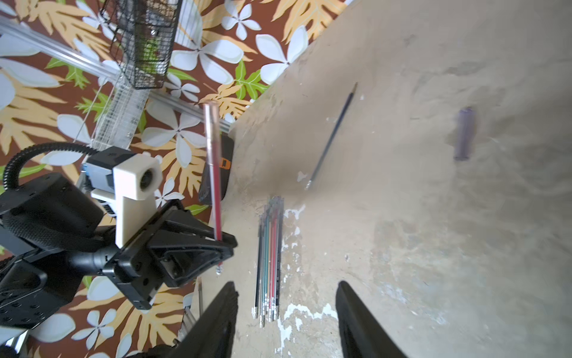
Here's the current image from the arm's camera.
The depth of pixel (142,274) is 0.191 metres.
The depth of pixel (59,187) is 0.200 metres.
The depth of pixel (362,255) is 0.250 metres.
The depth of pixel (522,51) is 0.177 metres.
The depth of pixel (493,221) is 0.165 metres.
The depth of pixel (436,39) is 0.242 metres.
